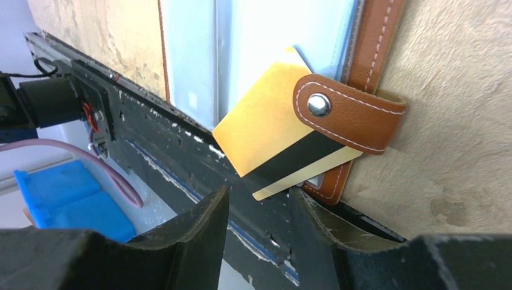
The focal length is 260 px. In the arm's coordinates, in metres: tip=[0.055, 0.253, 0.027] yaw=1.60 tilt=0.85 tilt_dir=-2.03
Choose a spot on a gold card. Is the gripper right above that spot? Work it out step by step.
Gold card: pixel (279, 153)
Going straight down, the gripper lands at: (270, 187)
Gap right in the picture ≈ 0.008 m
Gap up in the picture ≈ 0.026 m
Picture right, in the arm's axes = (cos(yaw), sin(yaw)) = (cos(1.60), sin(1.60)) = (-0.029, 1.000)
Picture up, in the arm's axes = (-sin(yaw), cos(yaw)) = (-1.000, -0.029)
Move = gap right · picture right + gap up · picture up = 0.008 · (-0.029, 1.000) + 0.026 · (-1.000, -0.029) = (-0.026, 0.007) m
New position = tip + move = (0.055, 0.253) + (-0.026, 0.007) = (0.029, 0.260) m
Length of the move = √((-0.026)² + 0.007²) = 0.027 m
Lined up (within 0.02 m)? 0.027 ≥ 0.02, so no
